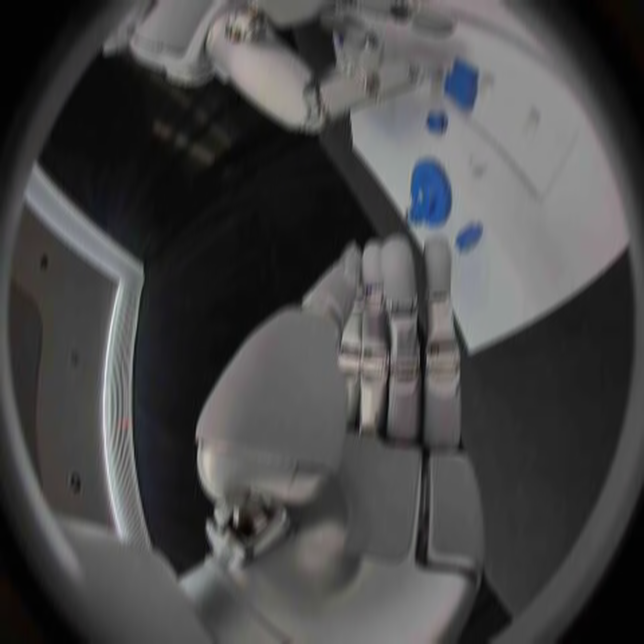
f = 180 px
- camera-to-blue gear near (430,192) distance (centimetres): 14.7
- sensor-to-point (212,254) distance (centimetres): 98.7
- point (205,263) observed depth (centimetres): 97.2
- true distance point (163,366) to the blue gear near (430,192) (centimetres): 123.7
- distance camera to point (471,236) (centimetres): 12.1
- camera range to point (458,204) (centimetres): 13.4
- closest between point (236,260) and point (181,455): point (181,455)
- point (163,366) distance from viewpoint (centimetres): 77.4
